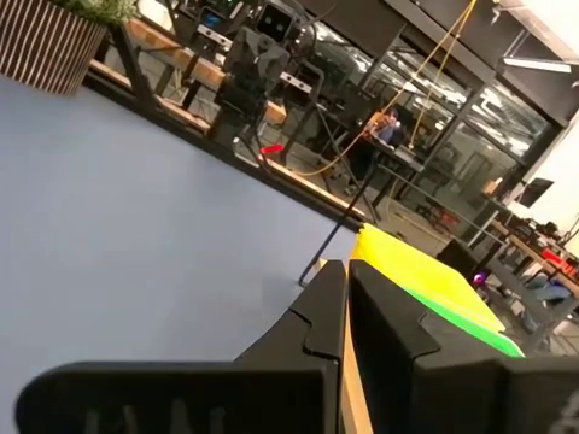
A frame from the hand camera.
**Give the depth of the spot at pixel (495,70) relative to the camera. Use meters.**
~4.071 meters

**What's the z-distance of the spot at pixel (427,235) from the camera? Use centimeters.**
~462.2 centimeters

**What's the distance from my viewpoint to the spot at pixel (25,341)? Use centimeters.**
~24.5 centimeters

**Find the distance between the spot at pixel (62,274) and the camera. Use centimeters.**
~30.5 centimeters

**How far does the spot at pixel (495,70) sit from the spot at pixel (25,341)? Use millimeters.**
~4806 millimeters

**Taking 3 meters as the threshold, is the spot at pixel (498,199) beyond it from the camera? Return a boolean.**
true

